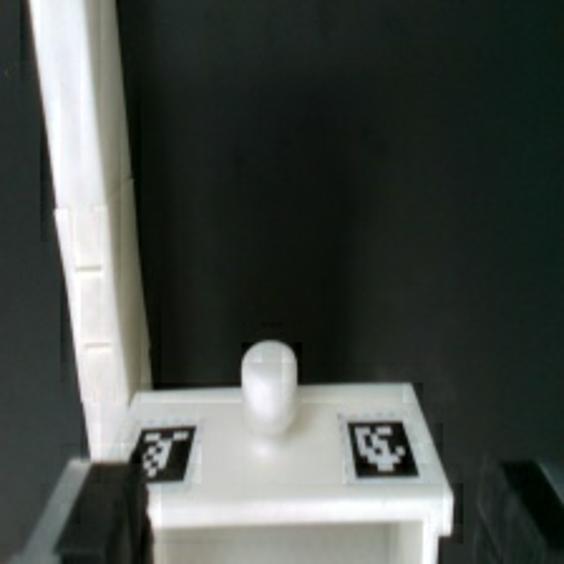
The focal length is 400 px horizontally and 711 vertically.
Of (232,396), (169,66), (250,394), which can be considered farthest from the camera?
(169,66)

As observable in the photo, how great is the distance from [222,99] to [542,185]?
0.15 m

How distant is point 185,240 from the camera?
0.20 m

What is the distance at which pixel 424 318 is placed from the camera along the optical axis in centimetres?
20.5

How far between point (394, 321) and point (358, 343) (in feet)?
0.06

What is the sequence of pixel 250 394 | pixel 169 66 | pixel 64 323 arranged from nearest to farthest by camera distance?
pixel 250 394, pixel 169 66, pixel 64 323

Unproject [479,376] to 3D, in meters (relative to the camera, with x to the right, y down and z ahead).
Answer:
(0.102, 0.029, 0.211)

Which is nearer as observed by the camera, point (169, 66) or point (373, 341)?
point (169, 66)

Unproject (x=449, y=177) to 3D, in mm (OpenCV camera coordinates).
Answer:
(78, -27, 190)

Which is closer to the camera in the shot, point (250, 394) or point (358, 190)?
point (250, 394)

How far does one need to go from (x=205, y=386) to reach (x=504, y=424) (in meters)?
0.16

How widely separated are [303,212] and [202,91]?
57 millimetres

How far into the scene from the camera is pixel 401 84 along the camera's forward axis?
0.18 m

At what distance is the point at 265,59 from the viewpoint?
18.0cm

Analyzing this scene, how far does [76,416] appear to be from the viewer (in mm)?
217

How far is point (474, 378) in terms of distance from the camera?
0.21 meters

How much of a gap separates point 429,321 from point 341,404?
0.253 feet

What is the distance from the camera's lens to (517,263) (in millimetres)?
199

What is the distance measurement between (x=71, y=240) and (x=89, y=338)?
0.03 meters

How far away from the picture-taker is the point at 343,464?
0.429ft

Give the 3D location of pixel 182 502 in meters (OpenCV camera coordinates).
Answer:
(-0.032, 0.039, 0.123)

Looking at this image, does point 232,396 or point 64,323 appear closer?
point 232,396

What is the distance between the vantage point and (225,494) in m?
0.12
